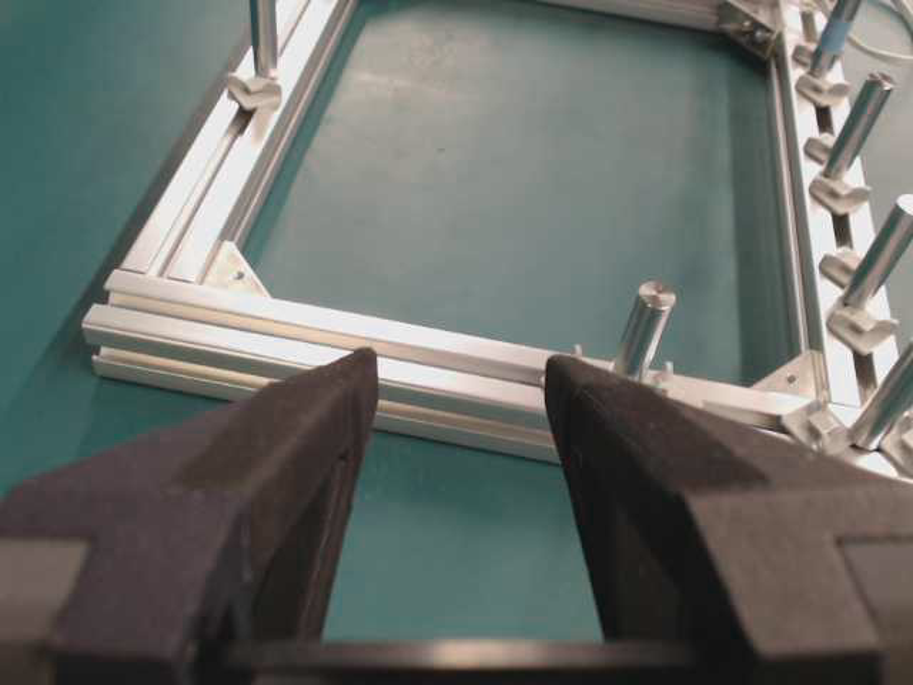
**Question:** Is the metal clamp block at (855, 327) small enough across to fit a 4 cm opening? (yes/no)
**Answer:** Yes

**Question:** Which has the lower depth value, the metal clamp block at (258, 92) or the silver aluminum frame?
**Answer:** silver aluminum frame

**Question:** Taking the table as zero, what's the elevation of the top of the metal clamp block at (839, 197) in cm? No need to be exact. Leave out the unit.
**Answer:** 3

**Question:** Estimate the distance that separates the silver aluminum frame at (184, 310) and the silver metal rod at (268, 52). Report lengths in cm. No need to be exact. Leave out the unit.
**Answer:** 15

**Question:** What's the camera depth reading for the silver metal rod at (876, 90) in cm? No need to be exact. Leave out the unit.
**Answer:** 38

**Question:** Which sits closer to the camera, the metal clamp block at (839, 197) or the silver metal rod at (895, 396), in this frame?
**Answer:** silver metal rod

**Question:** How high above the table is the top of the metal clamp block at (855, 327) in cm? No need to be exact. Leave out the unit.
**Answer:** 3

